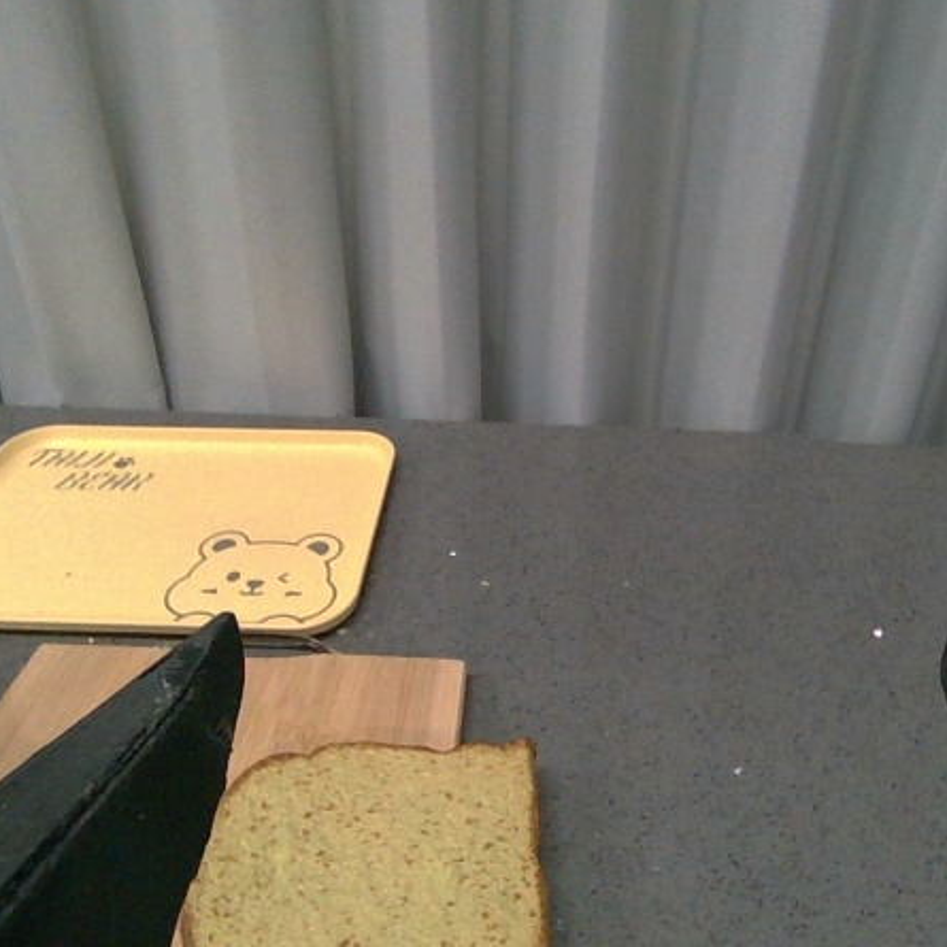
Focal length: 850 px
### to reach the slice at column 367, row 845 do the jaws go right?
no

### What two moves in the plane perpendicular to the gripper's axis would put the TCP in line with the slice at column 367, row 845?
6.7 centimeters to the left, 25.3 centimeters down

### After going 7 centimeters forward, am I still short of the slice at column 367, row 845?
yes

